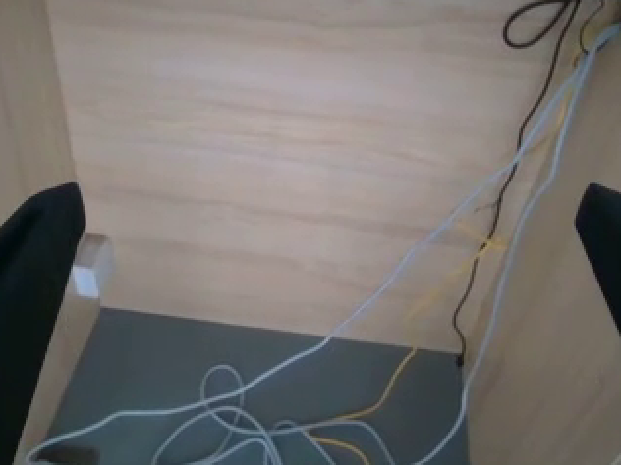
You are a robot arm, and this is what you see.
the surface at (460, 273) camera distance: 120.7 cm
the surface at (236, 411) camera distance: 122.7 cm
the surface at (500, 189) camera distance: 106.2 cm
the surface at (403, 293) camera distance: 125.8 cm
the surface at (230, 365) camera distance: 128.8 cm
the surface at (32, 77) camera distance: 90.1 cm
